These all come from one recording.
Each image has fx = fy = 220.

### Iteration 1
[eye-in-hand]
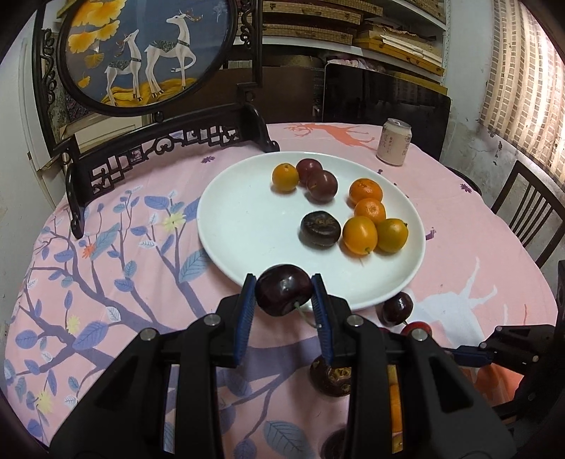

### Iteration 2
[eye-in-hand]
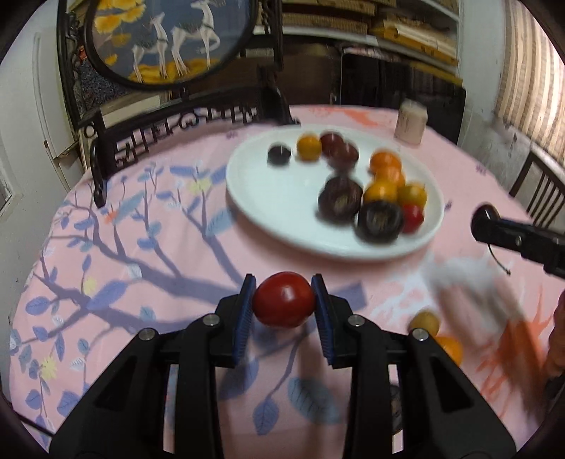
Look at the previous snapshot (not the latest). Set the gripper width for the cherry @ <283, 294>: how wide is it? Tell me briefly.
Around 30 mm across.
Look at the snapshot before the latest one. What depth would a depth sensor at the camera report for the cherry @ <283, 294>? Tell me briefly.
The depth is 102 mm.
